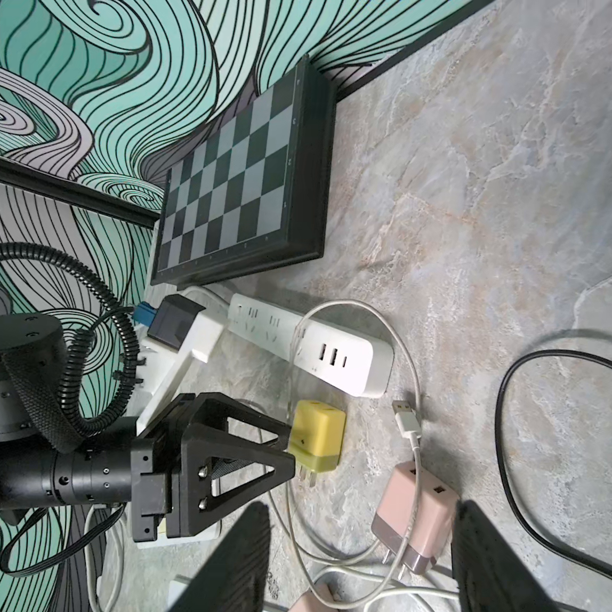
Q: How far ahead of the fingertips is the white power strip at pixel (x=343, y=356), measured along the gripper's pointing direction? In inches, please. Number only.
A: 6.7
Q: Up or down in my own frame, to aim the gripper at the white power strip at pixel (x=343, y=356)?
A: down
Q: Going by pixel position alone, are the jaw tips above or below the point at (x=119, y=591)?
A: above
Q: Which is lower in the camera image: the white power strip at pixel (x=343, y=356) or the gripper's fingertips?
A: the gripper's fingertips
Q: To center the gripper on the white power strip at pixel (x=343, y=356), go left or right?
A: left
